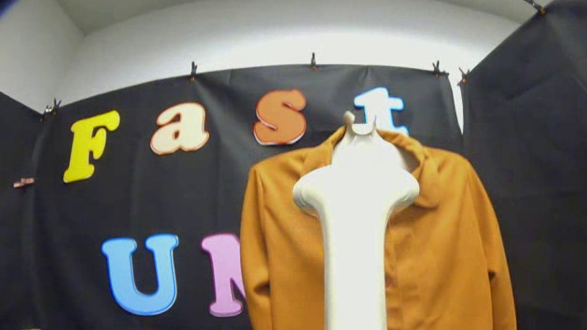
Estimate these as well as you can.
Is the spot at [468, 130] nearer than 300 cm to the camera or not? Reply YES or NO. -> YES
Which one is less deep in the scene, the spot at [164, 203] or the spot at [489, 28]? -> spot at [164, 203]
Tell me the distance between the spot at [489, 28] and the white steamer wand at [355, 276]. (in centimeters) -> 219.6
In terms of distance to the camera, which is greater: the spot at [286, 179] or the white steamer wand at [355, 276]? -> spot at [286, 179]
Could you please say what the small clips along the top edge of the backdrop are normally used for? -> Clips like these are normally used to hold fabric or other items in place.
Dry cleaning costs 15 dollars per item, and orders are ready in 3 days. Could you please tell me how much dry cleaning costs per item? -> Dry cleaning costs 15 dollars per item.
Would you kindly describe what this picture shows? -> An orange-brown collared garment hangs behind a smooth white object, in front of black cloth decorated with large colourful letters.
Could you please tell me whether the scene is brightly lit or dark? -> The scene is brightly lit, with the upper part of the wall looking especially bright.
